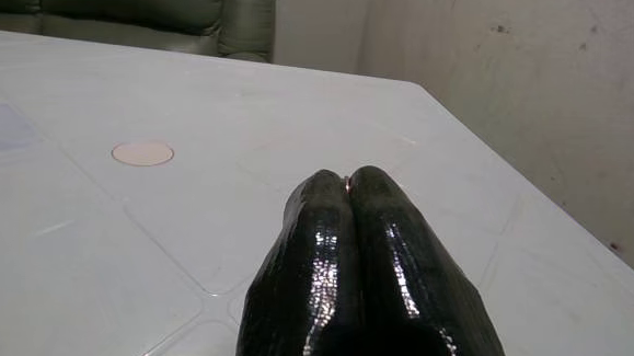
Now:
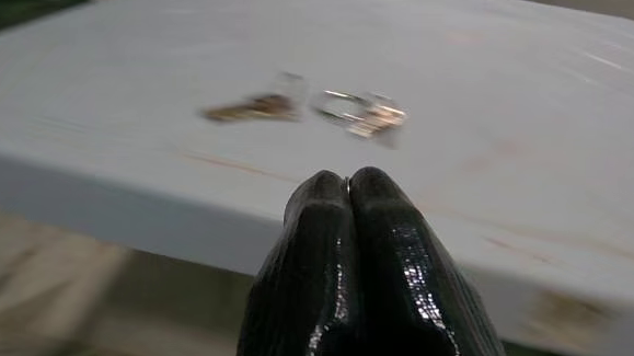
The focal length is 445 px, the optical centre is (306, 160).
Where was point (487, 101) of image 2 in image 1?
[33, 322]
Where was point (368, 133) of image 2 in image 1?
out of view
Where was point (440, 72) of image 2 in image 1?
[7, 252]
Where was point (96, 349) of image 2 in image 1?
out of view
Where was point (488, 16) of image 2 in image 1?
[231, 100]
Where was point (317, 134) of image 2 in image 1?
out of view
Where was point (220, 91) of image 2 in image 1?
out of view
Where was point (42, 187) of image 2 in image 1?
out of view
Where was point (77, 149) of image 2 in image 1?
out of view
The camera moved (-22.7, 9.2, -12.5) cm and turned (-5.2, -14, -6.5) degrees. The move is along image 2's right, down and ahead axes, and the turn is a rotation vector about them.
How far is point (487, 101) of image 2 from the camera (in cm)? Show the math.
Same point in image 1: (33, 322)
Lens distortion: small
Without the rotation = (33, 322) rotated by (5.2, 14, 6.5) degrees = (158, 241)
Disparity in x = 158 - 487 = -329 px
Pixels from centre = 158 - 306 = -148 px
Depth = (focal length * move right - pixels from centre * move ahead) / disparity = (445 * (-22.7) - (-148) * (-12.5)) / (-329) = (-10101.5 - 1850) / (-329) = -11951.5 / (-329) = 36.3 cm
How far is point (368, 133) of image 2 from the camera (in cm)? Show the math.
Same point in image 1: out of view, so can't triangulate
Estimated depth ~ 27.8 cm
